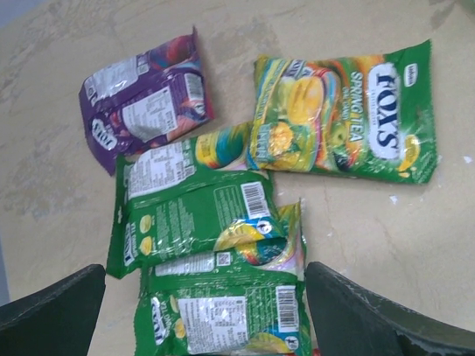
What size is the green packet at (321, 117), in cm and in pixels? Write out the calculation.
Physical size ≈ 15.6 cm
Endpoints: (254, 121), (432, 111)
Size in the image = √((432 − 254)² + (121 − 111)²) = 178 px
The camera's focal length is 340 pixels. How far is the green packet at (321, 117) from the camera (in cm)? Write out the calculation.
Depth = focal length × physical size ÷ size in the image = 340 × 15.6 ÷ 178 = 29.8 cm
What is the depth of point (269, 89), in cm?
32.7
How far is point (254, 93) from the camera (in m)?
0.37
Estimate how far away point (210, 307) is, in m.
0.29
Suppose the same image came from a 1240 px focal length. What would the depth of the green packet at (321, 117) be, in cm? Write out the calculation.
Depth = focal length × physical size ÷ size in the image = 1240 × 15.6 ÷ 178 = 108.7 cm
